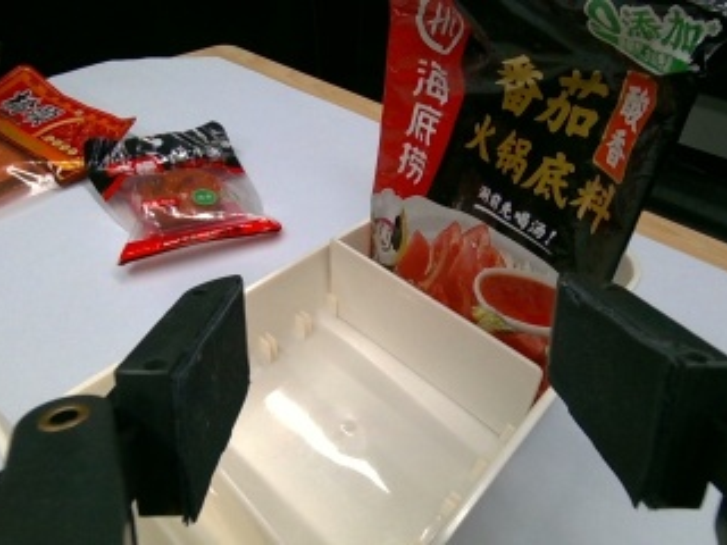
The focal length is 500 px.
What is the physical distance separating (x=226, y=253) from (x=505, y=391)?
8.26 inches

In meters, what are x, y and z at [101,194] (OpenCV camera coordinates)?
(-0.200, -0.060, 0.372)

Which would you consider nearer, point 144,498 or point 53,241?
point 144,498

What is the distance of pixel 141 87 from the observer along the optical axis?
53.7 centimetres

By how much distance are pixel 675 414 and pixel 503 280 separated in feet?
0.468

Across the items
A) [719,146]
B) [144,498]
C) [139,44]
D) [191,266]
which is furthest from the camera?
[719,146]

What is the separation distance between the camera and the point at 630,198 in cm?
15.8

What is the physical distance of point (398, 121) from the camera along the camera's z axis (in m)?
0.248

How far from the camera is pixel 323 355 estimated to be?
27.7 cm

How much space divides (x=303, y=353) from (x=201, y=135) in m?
0.247

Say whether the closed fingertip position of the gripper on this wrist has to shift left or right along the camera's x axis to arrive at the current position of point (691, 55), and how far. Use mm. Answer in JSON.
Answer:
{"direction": "right", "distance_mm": 75}

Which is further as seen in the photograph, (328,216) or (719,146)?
(719,146)

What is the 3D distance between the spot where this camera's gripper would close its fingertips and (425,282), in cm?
14.1

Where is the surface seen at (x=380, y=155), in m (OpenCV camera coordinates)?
(0.009, -0.062, 0.262)

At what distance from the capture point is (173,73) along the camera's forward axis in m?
0.572

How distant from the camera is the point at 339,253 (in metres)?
0.268

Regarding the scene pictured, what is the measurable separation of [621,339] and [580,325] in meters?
0.012

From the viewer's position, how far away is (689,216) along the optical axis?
5.453 feet

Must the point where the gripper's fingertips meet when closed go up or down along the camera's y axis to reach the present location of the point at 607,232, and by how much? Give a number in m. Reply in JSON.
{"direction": "up", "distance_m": 0.020}

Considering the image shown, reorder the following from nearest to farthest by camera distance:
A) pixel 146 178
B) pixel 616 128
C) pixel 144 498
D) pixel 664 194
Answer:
pixel 144 498 → pixel 616 128 → pixel 146 178 → pixel 664 194

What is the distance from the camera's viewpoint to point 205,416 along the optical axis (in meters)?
0.074

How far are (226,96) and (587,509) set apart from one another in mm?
501

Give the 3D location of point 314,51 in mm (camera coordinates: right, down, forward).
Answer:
(-154, -697, 1547)

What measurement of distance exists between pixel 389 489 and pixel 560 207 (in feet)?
0.469

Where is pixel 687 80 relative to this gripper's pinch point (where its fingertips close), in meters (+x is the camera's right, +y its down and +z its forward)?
(0.077, -0.057, 0.016)

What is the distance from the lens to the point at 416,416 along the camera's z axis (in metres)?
0.253

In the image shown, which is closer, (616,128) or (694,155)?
(616,128)
